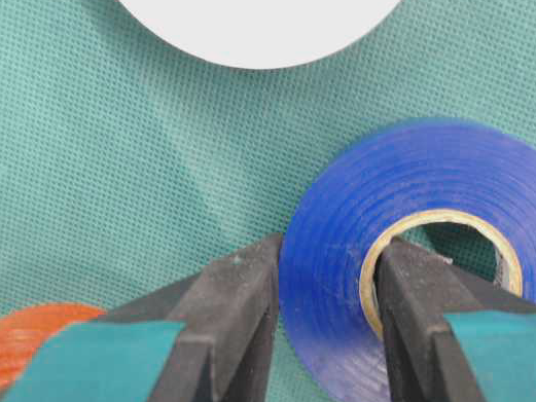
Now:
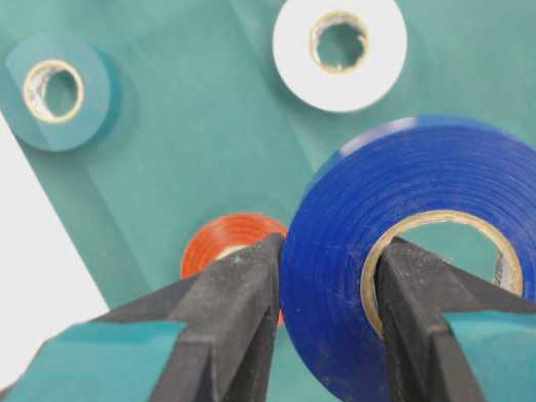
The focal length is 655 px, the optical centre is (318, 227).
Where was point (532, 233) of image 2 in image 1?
moved
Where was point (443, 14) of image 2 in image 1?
out of view
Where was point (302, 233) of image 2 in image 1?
moved
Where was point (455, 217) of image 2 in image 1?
moved
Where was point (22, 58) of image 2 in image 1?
out of view
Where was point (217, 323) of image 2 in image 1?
on the gripper
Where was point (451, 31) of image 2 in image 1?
out of view
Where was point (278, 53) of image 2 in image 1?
out of view
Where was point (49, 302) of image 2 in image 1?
out of view
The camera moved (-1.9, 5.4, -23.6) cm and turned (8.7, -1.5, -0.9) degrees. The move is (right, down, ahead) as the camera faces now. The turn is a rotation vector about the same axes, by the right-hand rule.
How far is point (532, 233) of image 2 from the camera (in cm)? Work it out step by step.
In image 1: it moved, so can't triangulate
Estimated depth ≈ 13.9 cm
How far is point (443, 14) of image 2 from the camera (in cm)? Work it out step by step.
In image 1: out of view, so can't triangulate
Estimated depth ≈ 38.5 cm
